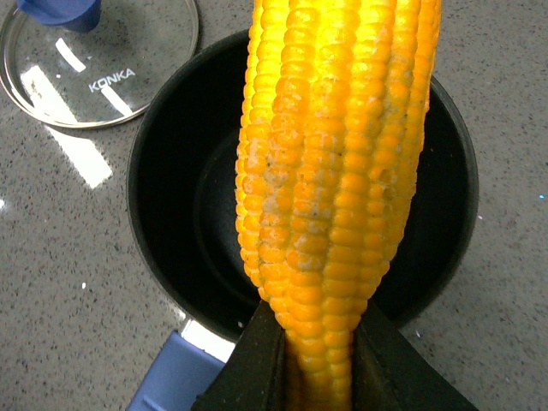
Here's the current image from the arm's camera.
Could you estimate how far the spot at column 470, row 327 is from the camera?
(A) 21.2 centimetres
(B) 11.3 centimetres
(A) 21.2 centimetres
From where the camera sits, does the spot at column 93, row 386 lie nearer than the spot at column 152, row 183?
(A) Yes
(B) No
(B) No
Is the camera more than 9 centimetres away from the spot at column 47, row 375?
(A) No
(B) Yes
(B) Yes
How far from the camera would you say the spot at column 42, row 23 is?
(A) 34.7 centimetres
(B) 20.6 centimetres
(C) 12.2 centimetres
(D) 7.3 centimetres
(B) 20.6 centimetres
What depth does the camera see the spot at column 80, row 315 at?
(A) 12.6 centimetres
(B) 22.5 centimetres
(B) 22.5 centimetres
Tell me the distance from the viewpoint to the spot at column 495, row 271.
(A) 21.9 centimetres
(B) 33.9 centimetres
(A) 21.9 centimetres
